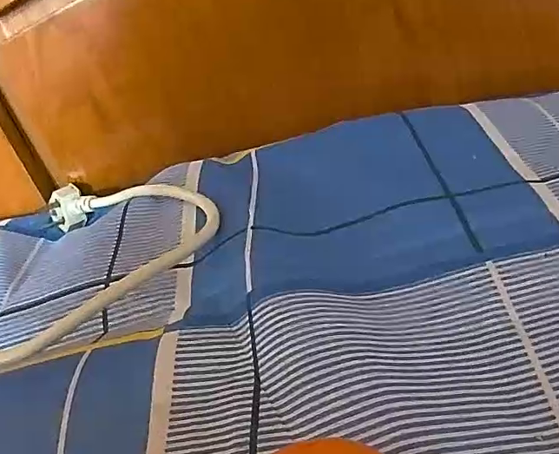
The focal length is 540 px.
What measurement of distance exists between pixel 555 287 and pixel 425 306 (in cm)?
4.8

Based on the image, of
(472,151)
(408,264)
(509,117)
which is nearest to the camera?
(408,264)

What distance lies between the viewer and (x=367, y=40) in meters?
0.33

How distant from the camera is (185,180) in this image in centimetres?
31.3

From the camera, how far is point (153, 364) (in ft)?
0.66

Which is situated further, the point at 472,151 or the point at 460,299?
the point at 472,151

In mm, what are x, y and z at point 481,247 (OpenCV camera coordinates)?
(78, 6, 199)

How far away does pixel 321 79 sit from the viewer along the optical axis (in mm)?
340

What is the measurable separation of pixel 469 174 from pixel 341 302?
9.9cm

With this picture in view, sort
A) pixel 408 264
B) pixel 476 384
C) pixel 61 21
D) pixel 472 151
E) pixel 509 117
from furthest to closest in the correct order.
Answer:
pixel 61 21
pixel 509 117
pixel 472 151
pixel 408 264
pixel 476 384

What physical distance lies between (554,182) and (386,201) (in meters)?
0.08

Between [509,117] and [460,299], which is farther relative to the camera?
[509,117]

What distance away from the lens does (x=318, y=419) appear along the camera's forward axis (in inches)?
6.10

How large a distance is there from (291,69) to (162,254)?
0.499 ft

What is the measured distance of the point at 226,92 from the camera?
13.57 inches

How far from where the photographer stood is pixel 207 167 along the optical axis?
0.33 metres

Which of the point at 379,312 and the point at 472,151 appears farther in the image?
the point at 472,151

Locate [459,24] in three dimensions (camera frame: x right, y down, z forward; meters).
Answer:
(0.110, -0.137, 0.317)

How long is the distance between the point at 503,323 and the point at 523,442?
47 millimetres

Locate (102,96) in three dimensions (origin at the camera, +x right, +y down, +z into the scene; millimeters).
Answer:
(-119, -94, 345)

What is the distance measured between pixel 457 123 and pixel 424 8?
0.09 m

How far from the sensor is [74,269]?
0.907 feet

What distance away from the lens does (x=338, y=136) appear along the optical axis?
0.31 m
